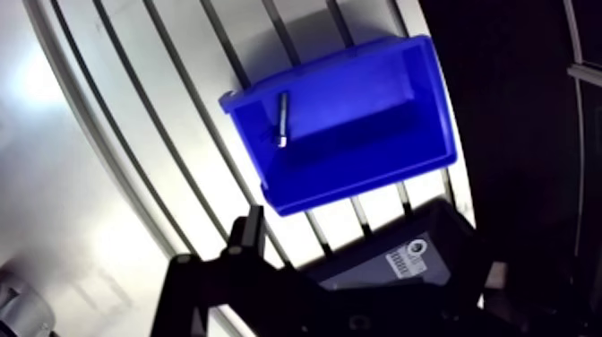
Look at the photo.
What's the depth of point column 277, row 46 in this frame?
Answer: 289 mm
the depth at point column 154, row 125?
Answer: 328 mm
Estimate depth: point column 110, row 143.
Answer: 341 mm
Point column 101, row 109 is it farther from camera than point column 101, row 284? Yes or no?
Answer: no
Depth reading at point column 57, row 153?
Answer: 337 mm
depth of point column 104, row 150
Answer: 340 mm
